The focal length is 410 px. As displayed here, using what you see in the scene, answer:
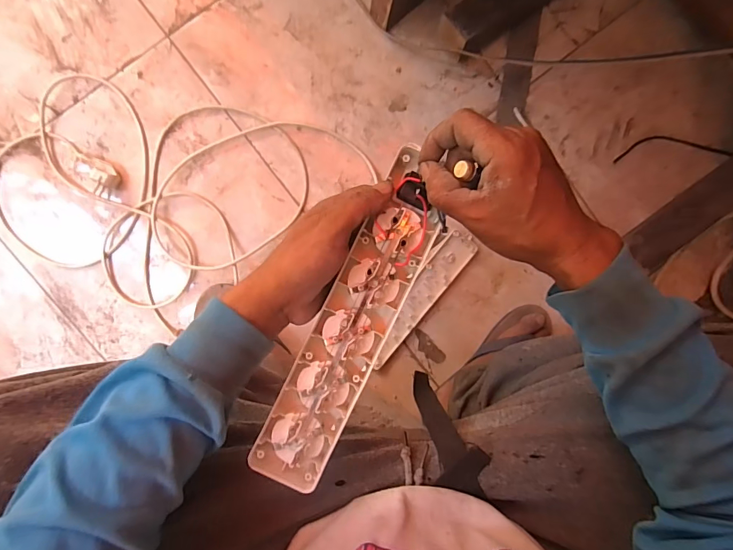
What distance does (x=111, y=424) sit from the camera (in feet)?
0.820

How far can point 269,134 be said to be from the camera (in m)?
0.676

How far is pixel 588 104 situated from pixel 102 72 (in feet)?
2.650

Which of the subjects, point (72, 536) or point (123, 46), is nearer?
point (72, 536)

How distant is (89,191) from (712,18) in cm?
107.3

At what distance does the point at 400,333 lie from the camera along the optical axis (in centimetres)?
70.1

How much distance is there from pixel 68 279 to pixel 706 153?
1.118 meters

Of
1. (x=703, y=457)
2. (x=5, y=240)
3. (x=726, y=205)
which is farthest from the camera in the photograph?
(x=5, y=240)

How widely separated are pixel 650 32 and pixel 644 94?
0.139m

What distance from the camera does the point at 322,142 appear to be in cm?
68.5

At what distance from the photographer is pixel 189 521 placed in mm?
327

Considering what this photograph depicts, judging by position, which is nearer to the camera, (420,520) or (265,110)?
(420,520)

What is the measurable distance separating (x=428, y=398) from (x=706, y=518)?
0.836 feet

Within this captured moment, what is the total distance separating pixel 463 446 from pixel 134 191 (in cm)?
61.2

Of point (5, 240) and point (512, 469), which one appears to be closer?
point (512, 469)

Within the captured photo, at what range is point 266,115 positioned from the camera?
674 millimetres

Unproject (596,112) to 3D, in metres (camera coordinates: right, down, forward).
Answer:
(0.405, -0.286, 0.719)

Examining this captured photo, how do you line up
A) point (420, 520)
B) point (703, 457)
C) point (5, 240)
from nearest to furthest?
point (703, 457) < point (420, 520) < point (5, 240)

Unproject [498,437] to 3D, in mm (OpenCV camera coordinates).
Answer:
(125, 153, 387)

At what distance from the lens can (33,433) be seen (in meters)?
0.283

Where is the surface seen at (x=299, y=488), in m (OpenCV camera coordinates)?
(-0.051, 0.163, 0.315)

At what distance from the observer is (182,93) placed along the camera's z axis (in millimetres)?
664

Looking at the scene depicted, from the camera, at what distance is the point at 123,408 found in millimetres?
254
